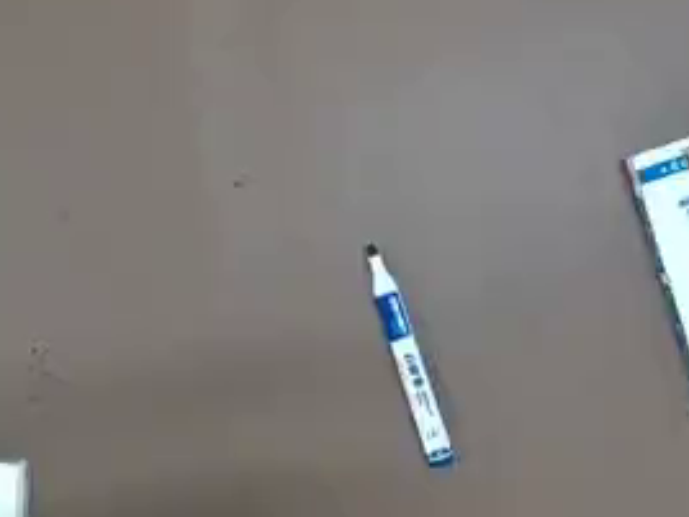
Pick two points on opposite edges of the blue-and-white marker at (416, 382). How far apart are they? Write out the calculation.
True size ~ 13.5 cm
Edge pixels: (374, 246), (442, 465)
Size in pixels = sqrt((442 - 374)**2 + (465 - 246)**2) = 229 px
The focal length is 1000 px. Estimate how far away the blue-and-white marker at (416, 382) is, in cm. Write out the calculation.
Distance = focal length * true size / size in pixels = 1000 * 13.5 / 229 = 59.0 cm
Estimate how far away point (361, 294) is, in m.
0.593
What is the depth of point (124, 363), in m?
0.591
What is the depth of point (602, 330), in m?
0.599
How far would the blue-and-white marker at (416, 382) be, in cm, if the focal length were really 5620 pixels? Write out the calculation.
Distance = focal length * true size / size in pixels = 5620 * 13.5 / 229 = 331.3 cm
